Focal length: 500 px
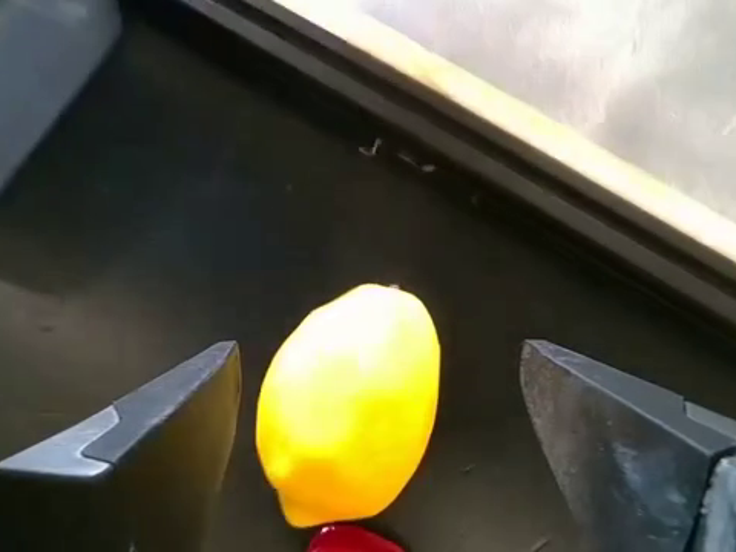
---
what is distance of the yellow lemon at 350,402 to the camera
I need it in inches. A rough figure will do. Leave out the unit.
5

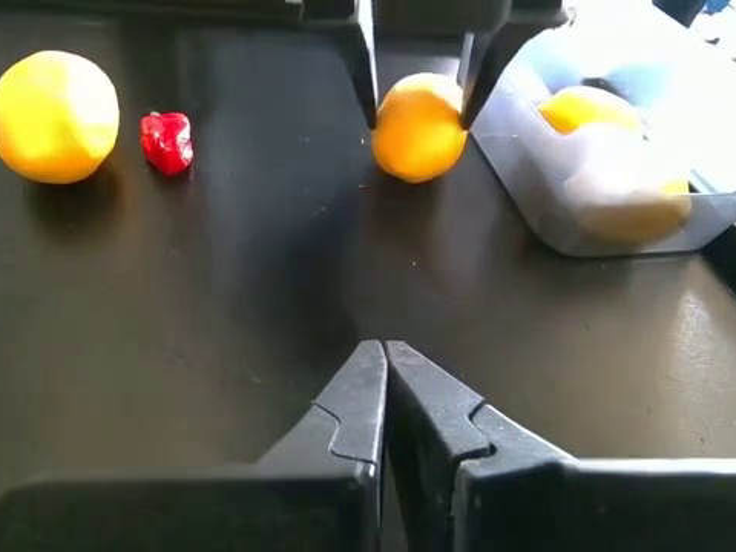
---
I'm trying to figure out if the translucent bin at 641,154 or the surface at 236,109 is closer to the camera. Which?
translucent bin at 641,154

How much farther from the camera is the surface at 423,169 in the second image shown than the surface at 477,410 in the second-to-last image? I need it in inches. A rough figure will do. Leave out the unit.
5

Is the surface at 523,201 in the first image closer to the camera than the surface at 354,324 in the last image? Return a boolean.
true

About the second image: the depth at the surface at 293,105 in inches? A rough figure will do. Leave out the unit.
14

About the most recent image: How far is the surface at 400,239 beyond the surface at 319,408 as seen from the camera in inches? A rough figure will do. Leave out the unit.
8

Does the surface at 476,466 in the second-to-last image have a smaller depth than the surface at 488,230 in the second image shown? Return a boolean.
true

